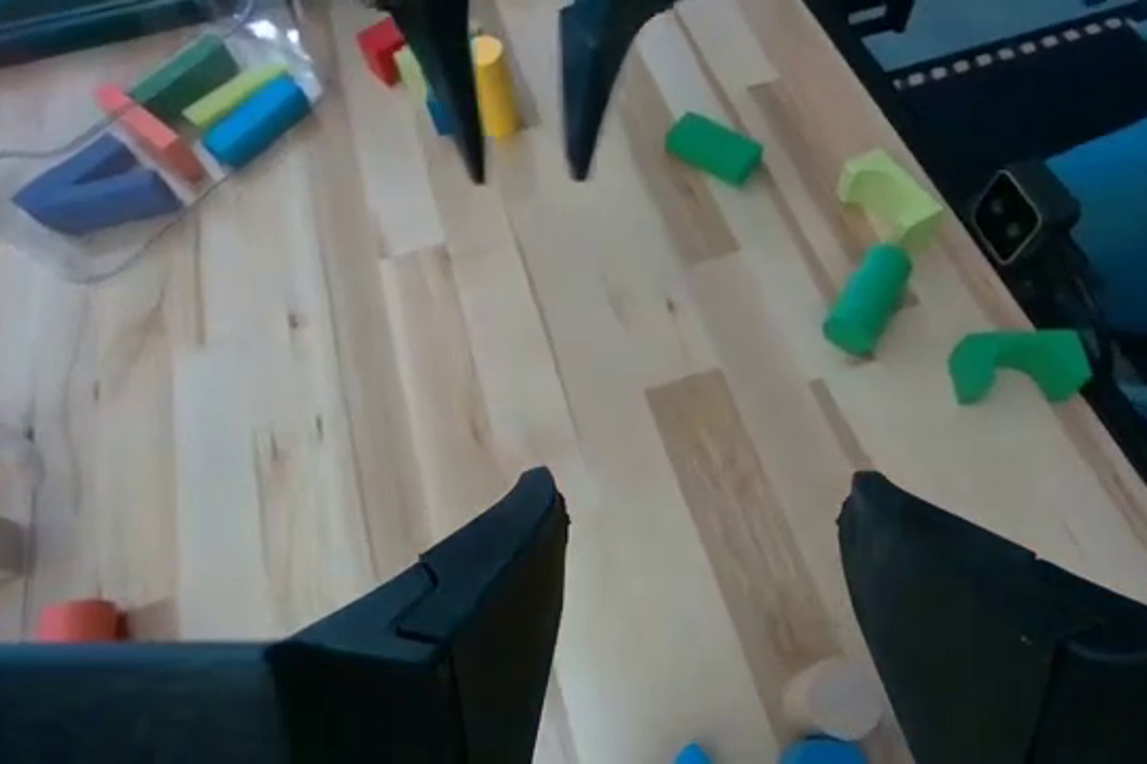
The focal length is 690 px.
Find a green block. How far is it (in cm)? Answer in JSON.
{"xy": [723, 151], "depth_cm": 45.3}
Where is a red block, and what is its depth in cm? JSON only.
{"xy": [379, 39], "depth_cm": 49.4}
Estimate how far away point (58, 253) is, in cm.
45.1
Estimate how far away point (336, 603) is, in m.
0.345
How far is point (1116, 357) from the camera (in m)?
0.399
